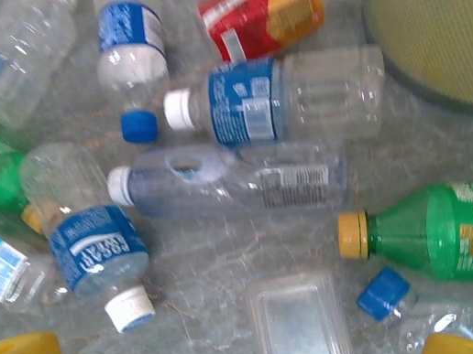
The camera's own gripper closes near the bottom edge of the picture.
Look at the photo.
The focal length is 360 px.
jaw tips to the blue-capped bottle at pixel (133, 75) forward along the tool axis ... 9.9 inches.
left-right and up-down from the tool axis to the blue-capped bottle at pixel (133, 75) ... 3.5 inches to the left, 1.9 inches up.
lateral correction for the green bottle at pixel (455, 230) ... Right.
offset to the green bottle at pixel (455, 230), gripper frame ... 4.7 inches to the right, 0.8 inches down, 4.1 inches forward.
